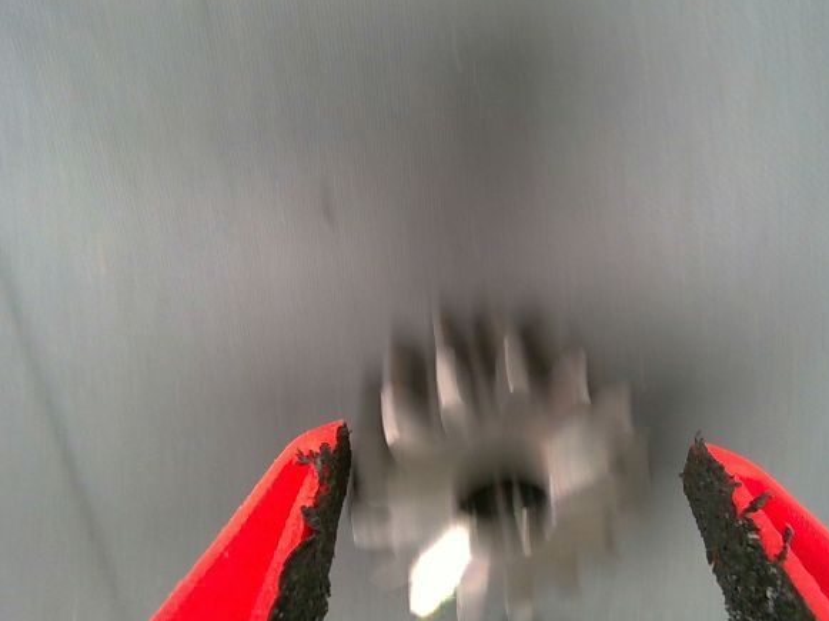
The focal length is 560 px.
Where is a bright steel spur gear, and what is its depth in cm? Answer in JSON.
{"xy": [511, 473], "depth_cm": 9.5}
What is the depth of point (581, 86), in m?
0.098
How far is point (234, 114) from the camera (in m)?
0.092
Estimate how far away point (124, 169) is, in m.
0.093
